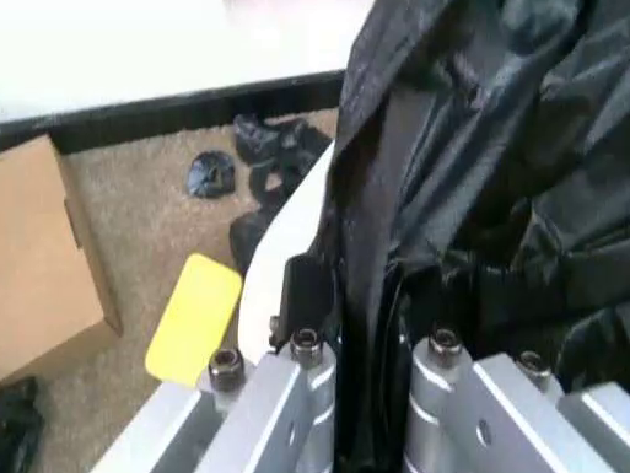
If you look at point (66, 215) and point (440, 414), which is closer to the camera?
point (440, 414)

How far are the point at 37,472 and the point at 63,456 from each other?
24 millimetres

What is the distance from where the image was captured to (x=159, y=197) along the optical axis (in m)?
0.501

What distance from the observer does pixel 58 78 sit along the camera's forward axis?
0.421 m

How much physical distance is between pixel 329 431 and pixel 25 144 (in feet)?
1.607

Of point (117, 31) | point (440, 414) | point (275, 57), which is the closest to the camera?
point (440, 414)

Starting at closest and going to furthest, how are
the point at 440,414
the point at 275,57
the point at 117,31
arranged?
the point at 440,414 < the point at 117,31 < the point at 275,57

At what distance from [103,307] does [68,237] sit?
2.69 inches

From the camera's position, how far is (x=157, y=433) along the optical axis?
7.0cm

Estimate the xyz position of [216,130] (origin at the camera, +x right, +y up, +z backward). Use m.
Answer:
(-0.133, 0.107, -0.541)

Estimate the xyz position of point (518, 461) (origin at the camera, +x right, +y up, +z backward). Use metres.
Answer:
(0.034, -0.028, -0.066)

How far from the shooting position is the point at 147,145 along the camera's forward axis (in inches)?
20.45

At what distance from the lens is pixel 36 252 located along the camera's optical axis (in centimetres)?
40.5

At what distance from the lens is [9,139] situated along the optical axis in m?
0.454

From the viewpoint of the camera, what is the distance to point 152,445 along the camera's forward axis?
6.8 centimetres

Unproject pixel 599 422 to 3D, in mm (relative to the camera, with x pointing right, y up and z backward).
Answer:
(52, -25, -71)

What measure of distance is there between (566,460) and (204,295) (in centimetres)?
41.8

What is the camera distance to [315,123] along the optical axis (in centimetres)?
57.0

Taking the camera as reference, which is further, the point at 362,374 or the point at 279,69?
the point at 279,69

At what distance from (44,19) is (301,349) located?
409 millimetres

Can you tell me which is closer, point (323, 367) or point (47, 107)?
point (323, 367)

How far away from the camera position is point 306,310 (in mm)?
101

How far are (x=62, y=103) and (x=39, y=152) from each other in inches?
1.90
